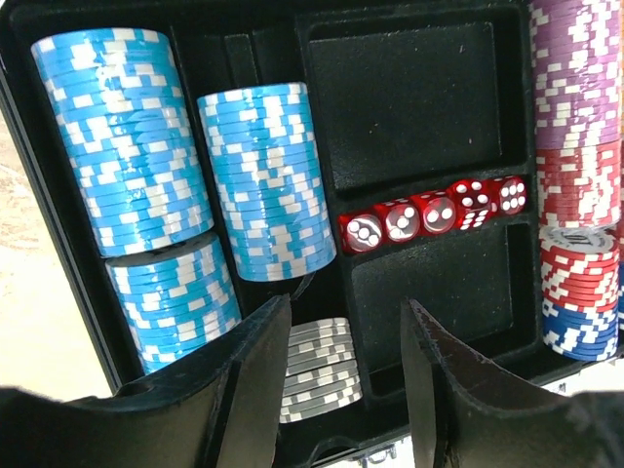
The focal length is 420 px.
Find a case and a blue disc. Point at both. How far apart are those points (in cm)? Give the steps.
Case: pixel (413, 67), depth ≈ 19.1 cm
Blue disc: pixel (287, 88), depth ≈ 14.1 cm
Offset in the image plane ≈ 5.6 cm
Depth offset = 19.1 − 14.1 = 5.0 cm
Total distance = √(offset in the image plane² + depth offset²) = √(5.6² + 5.0²) = 7.5 cm
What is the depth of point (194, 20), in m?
0.14
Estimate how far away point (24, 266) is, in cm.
16.9
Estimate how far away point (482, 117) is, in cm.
20.6
